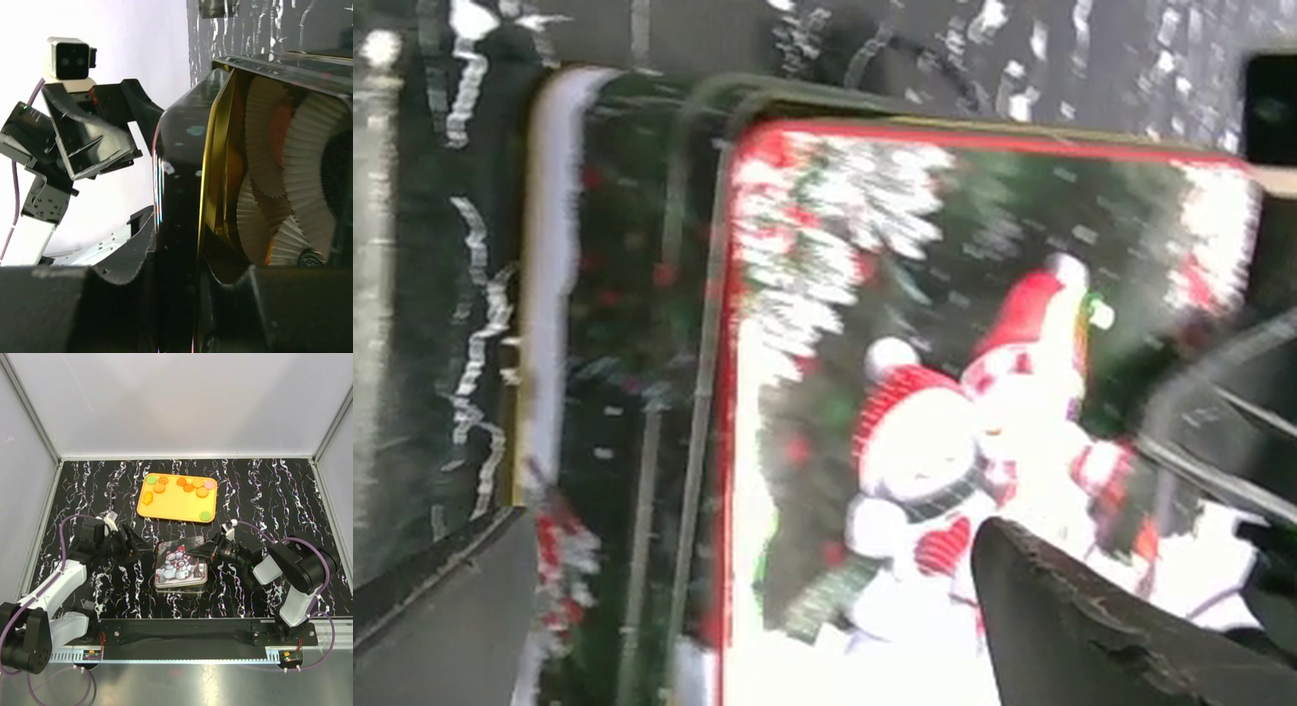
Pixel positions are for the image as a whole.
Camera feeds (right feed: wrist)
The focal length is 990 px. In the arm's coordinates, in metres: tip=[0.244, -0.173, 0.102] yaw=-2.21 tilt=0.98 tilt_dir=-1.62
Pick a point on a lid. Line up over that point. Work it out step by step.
Lid: at (963, 396)
Spot straight below the gripper: (400, 382)
Offset right in the picture ≈ 0.093 m
Offset up in the picture ≈ -0.009 m
Picture right, in the arm's axes = (cos(yaw), sin(yaw)) = (cos(-2.21), sin(-2.21)) = (-0.597, -0.803)
Picture up, in the arm's axes = (-sin(yaw), cos(yaw)) = (0.803, -0.597)
Move = offset right × picture right + offset up × picture up = 0.093 × (-0.597, -0.803) + (-0.009) × (0.803, -0.597) = (-0.063, -0.069) m
Target = tip + move = (0.244, -0.173) + (-0.063, -0.069) = (0.181, -0.242) m
Length of the move = √((-0.063)² + (-0.069)²) = 0.093 m
Already lined up (within 0.02 m)? 0.093 ≥ 0.02, so no
